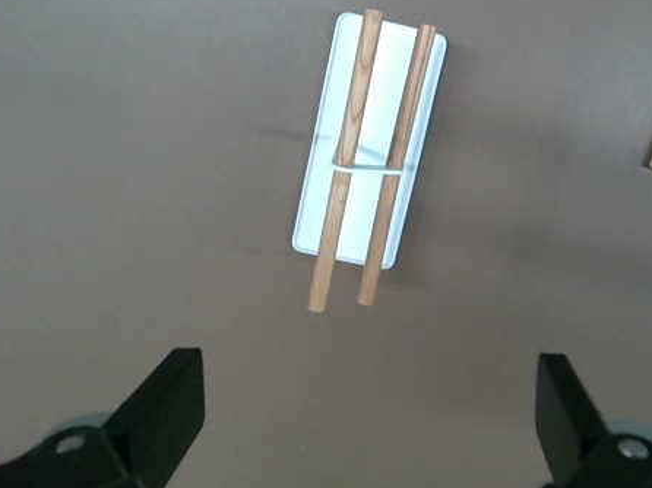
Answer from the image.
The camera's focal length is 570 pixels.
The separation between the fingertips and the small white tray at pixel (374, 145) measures 40 cm.
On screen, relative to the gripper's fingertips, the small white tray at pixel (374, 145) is higher.
